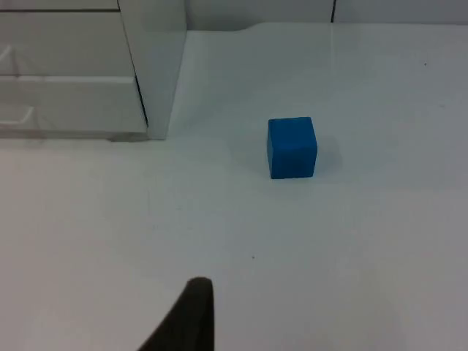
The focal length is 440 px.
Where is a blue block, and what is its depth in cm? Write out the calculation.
Pixel: (292, 147)
Endpoints: (290, 118), (293, 178)
Span in the image = sqrt((293 - 290)^2 + (178 - 118)^2) = 60 px
True span: about 6.9 cm
Depth = focal length * true span / span in the image = 440 * 6.9 / 60 = 50.6 cm
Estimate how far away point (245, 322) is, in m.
0.404
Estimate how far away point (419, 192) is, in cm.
49.5
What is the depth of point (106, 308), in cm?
41.8
